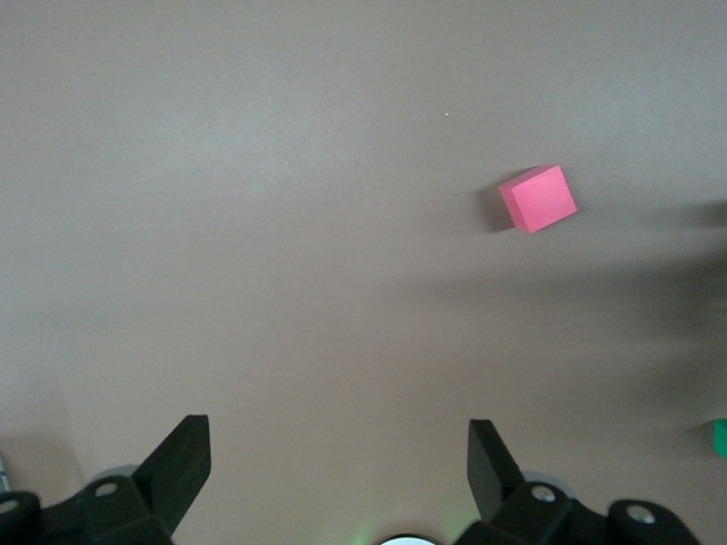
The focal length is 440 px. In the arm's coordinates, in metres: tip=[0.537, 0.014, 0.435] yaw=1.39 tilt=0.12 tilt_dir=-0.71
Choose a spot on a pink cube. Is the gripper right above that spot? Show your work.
Pink cube: at (539, 199)
Spot straight below the gripper: (379, 260)
Offset right in the picture ≈ 0.188 m
Offset up in the picture ≈ 0.080 m
Picture right, in the arm's axes = (cos(yaw), sin(yaw)) = (cos(1.39), sin(1.39)) = (0.180, 0.984)
Picture up, in the arm's axes = (-sin(yaw), cos(yaw)) = (-0.984, 0.180)
Move = offset right × picture right + offset up × picture up = 0.188 × (0.180, 0.984) + 0.080 × (-0.984, 0.180) = (-0.045, 0.199) m
Target = tip + move = (0.537, 0.014) + (-0.045, 0.199) = (0.492, 0.213) m
Length of the move = √((-0.045)² + 0.199²) = 0.204 m
Lined up (within 0.02 m)? 0.204 ≥ 0.02, so no
